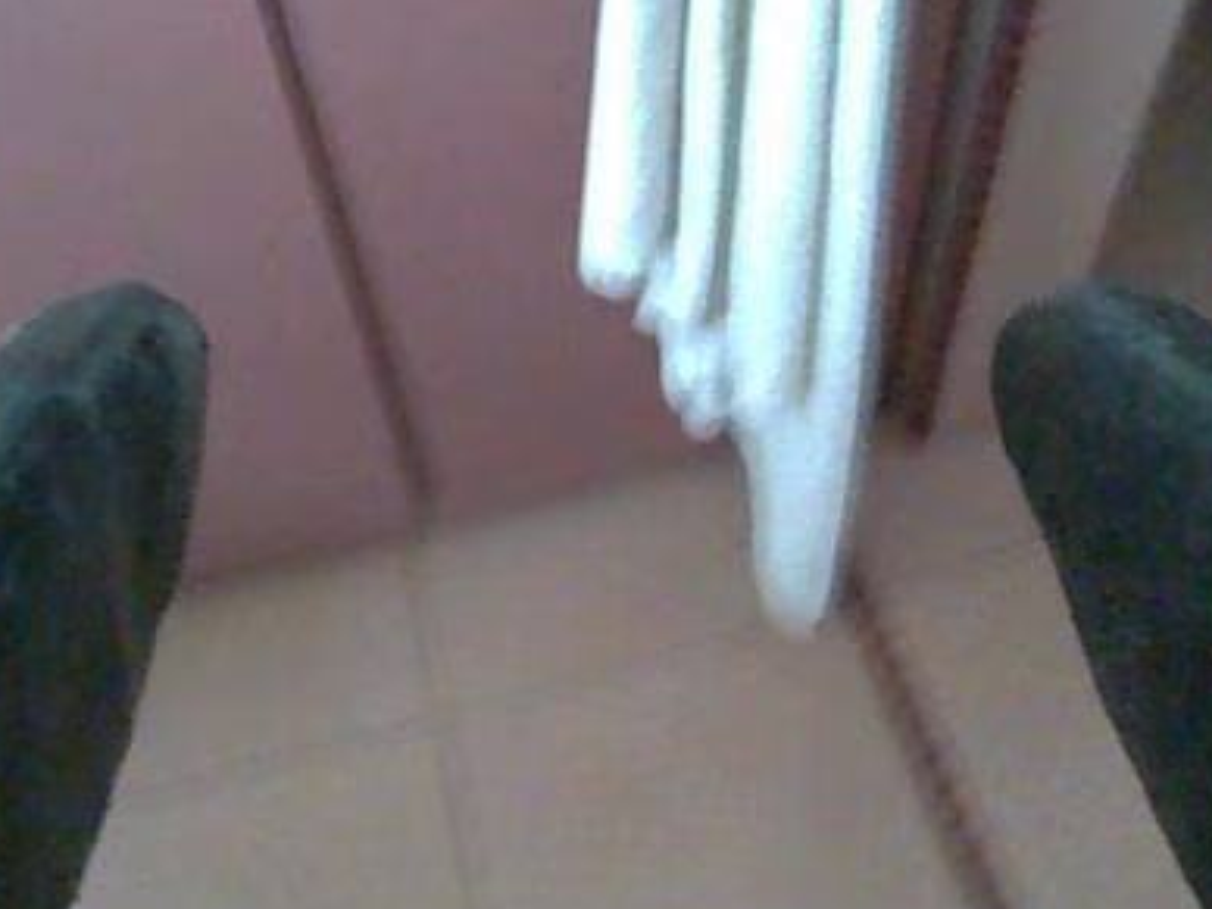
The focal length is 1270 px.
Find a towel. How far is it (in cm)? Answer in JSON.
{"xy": [754, 14], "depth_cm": 48.0}
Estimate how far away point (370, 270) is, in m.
0.732
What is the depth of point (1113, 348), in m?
0.087
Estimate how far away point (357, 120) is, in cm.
63.3
